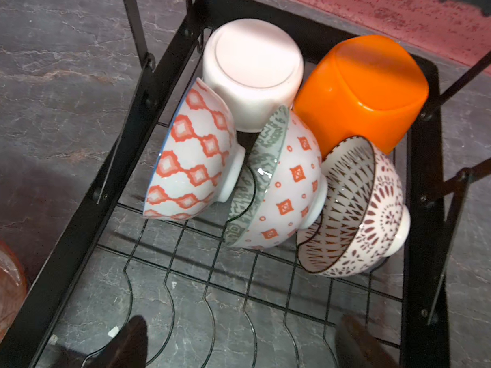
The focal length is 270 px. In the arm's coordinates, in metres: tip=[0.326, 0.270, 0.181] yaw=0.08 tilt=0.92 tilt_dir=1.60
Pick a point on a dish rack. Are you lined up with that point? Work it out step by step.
Dish rack: at (252, 315)
Spot straight below the gripper: (222, 323)
Offset right in the picture ~ 0.026 m
Offset up in the picture ~ 0.005 m
Picture right, in the arm's axes = (cos(yaw), sin(yaw)) = (cos(0.08), sin(0.08)) = (0.997, 0.080)
Picture up, in the arm's axes = (-sin(yaw), cos(yaw)) = (-0.080, 0.997)
Move = offset right * picture right + offset up * picture up = 0.026 * (0.997, 0.080) + 0.005 * (-0.080, 0.997) = (0.026, 0.007) m
Target = tip + move = (0.326, 0.270) + (0.026, 0.007) = (0.352, 0.277) m
Distance to move = sqrt(0.026**2 + 0.007**2) = 0.027 m
Lined up (within 0.02 m)? 0.027 >= 0.02, so no
